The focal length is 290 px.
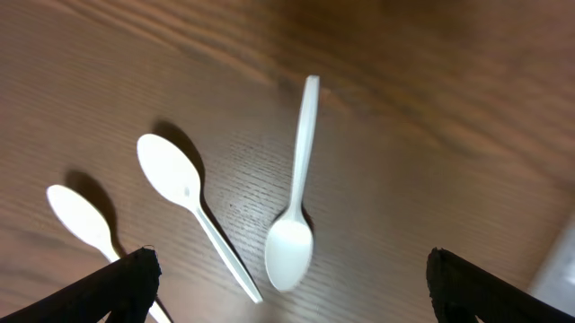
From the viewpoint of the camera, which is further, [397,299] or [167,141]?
[397,299]

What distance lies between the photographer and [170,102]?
223 millimetres

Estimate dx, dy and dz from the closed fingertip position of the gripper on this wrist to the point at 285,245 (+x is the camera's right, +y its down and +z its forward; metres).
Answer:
(-0.003, 0.033, 0.139)

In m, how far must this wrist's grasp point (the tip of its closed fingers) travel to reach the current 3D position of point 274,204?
0.140

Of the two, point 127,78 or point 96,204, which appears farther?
point 96,204

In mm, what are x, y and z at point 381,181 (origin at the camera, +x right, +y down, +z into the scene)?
(71, 15, 226)

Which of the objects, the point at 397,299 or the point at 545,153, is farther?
the point at 397,299

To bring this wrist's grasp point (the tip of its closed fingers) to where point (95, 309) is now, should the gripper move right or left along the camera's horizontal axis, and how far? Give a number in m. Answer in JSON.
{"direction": "left", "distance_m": 0.044}

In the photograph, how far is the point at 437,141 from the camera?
0.217 metres

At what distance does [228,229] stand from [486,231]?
20.7cm

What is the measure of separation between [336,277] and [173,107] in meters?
0.191

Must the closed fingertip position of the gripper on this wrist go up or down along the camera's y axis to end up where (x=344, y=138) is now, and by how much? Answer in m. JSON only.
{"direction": "up", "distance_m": 0.051}

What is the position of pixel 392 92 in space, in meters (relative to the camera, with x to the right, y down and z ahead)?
(0.074, -0.050, 0.212)

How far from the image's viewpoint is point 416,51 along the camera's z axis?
0.671 feet

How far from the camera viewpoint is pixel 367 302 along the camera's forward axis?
0.817 ft

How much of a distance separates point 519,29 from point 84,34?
0.312 m

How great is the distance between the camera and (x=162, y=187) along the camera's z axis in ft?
0.755

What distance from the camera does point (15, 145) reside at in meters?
0.239

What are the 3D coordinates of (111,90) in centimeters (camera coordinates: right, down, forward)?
(-13.8, -5.6, 22.4)

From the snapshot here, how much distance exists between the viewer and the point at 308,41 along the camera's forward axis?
0.208m

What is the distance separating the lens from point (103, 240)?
0.247m

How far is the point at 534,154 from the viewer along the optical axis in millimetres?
214

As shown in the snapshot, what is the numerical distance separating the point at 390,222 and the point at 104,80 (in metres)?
0.250

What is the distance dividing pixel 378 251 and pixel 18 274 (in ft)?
1.067

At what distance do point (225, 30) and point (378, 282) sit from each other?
0.233m
